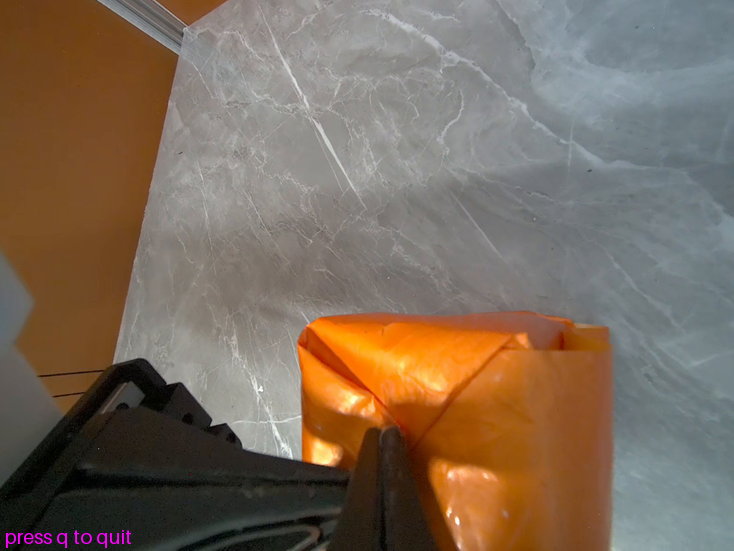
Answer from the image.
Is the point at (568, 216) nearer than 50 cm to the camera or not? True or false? true
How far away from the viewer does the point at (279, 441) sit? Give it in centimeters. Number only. 30.4
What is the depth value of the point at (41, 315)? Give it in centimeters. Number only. 52.2
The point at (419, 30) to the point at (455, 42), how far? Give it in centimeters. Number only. 4.3
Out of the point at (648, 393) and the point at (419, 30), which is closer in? point at (648, 393)
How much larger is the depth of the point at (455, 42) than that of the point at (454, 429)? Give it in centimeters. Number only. 16.1
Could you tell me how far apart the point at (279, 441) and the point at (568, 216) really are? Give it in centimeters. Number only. 30.2
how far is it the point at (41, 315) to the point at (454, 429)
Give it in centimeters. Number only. 69.8
